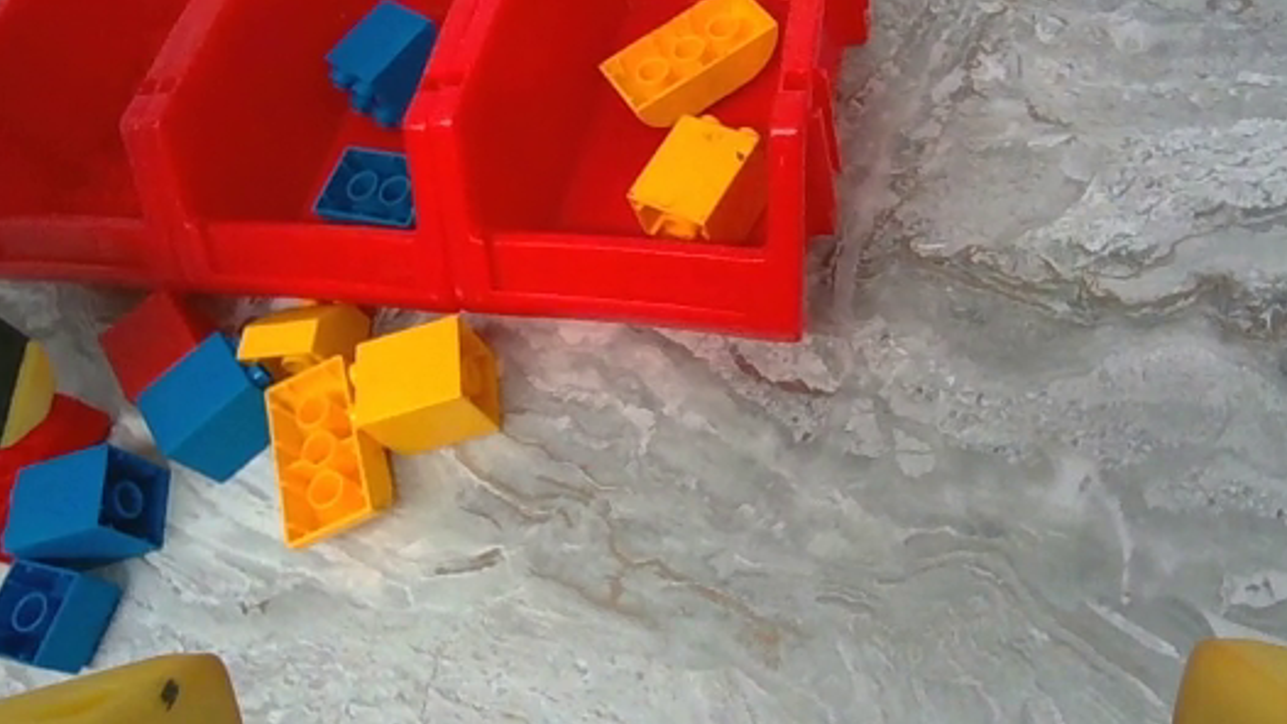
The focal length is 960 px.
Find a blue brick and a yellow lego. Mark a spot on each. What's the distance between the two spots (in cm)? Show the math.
Blue brick: pixel (50, 615), depth ≈ 32.4 cm
Yellow lego: pixel (713, 50), depth ≈ 36.3 cm
Gap across the image ≈ 30.6 cm
Depth gap = 36.3 - 32.4 = 3.9 cm
Total distance = √(gap across the image² + depth gap²) = √(30.6² + 3.9²) = 30.8 cm
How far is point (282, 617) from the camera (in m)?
0.325
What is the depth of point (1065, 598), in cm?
26.6
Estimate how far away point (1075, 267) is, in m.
0.312
